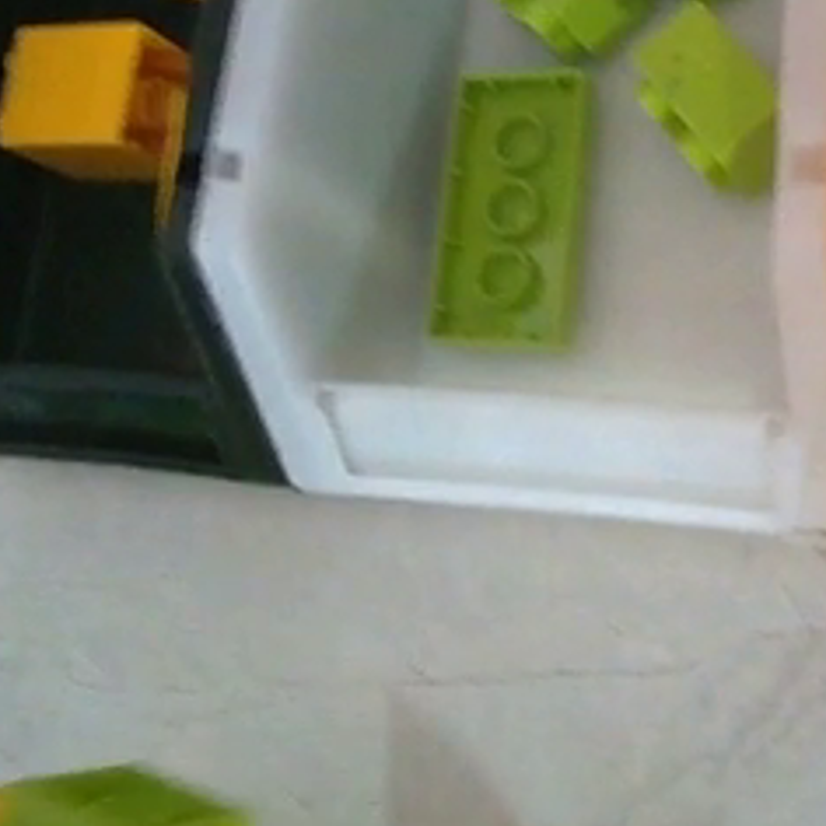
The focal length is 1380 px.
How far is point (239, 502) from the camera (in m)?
0.33
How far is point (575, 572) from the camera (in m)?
0.30
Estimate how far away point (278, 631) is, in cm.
32.0
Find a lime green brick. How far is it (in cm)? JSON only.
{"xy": [701, 82], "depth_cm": 28.2}
